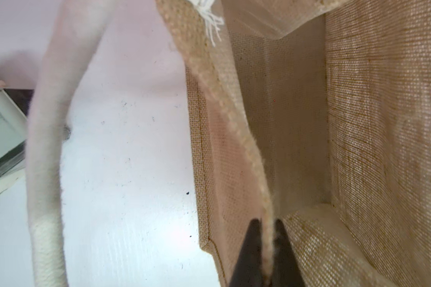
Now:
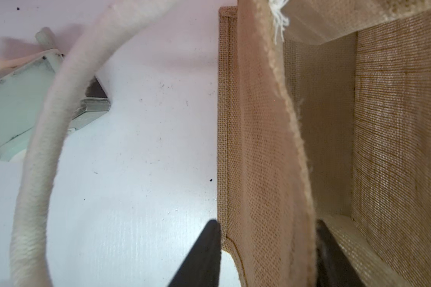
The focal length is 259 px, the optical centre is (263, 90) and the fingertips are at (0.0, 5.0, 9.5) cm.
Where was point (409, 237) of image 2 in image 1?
[383, 220]
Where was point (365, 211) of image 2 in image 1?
[343, 197]
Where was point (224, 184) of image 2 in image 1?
[202, 186]
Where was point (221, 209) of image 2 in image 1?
[201, 211]
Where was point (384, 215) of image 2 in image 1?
[360, 200]
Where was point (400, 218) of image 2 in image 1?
[374, 202]
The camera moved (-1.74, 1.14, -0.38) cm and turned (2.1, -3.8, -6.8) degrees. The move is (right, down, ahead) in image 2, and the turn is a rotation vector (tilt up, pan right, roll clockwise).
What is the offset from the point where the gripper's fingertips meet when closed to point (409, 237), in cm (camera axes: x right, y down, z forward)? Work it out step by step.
In image 1: (383, 220)
Lens distortion: small
With the camera's turn undone = (383, 220) rotated by (-2.1, 3.8, 6.8) degrees = (389, 252)
Parallax in x = 389 − 409 = -20 px
Pixels from centre = 389 − 263 = 126 px
Depth = (focal length × move right − pixels from centre × move ahead) ÷ parallax = (259 × (-1.74) − 126 × (-0.38)) ÷ (-20) = (-450.66 − (-47.88)) ÷ (-20) = -402.78 ÷ (-20) = 20.1 cm
Right of the camera ≈ 11.4 cm
Down from the camera ≈ 10.7 cm
From the fingertips = (right, down, depth) − fingertips = (11.4, 10.7, 20.1) − (0.0, 5.0, 9.5) = (11.4, 5.7, 10.6) cm
Between the fingers? no
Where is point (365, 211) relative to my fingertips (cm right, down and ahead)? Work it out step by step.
In image 1: (343, 197)
Lens distortion: small
With the camera's turn undone = (343, 197) rotated by (-2.1, 3.8, 6.8) degrees = (349, 221)
Parallax in x = 349 − 365 = -16 px
Pixels from centre = 349 − 263 = 86 px
Depth = (focal length × move right − pixels from centre × move ahead) ÷ parallax = (259 × (-1.74) − 86 × (-0.38)) ÷ (-16) = (-450.66 − (-32.68)) ÷ (-16) = -417.98 ÷ (-16) = 26.1 cm
Right of the camera ≈ 10.3 cm
Down from the camera ≈ 11.5 cm
From the fingertips = (right, down, depth) − fingertips = (10.3, 11.5, 26.1) − (0.0, 5.0, 9.5) = (10.3, 6.5, 16.6) cm
Between the fingers? no
